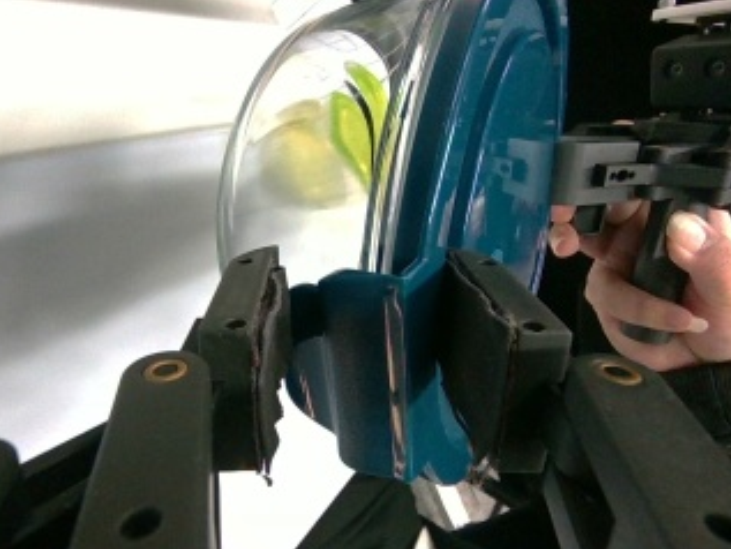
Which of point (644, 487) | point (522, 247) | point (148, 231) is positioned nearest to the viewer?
point (644, 487)

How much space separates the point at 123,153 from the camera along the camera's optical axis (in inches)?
10.52

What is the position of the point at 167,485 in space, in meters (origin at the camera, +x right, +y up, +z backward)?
(-0.020, -0.022, -0.049)

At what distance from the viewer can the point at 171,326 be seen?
0.26 m

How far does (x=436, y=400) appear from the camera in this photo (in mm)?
115

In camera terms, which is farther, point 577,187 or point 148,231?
point 148,231

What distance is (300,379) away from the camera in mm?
118

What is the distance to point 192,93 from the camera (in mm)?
305

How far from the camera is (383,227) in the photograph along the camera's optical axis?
100mm

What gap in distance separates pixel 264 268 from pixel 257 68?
0.32 m

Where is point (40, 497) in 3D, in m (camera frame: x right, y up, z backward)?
(-0.040, -0.028, -0.058)

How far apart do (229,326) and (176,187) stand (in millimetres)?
242

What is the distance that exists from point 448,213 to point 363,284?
0.080 ft

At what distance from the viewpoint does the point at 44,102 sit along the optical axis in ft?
0.74

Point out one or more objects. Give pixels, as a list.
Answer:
- lid (483, 137)
- clear bowl wall (312, 148)

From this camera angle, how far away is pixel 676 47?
0.787ft

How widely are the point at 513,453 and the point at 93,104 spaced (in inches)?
10.26

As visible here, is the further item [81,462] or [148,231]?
[148,231]
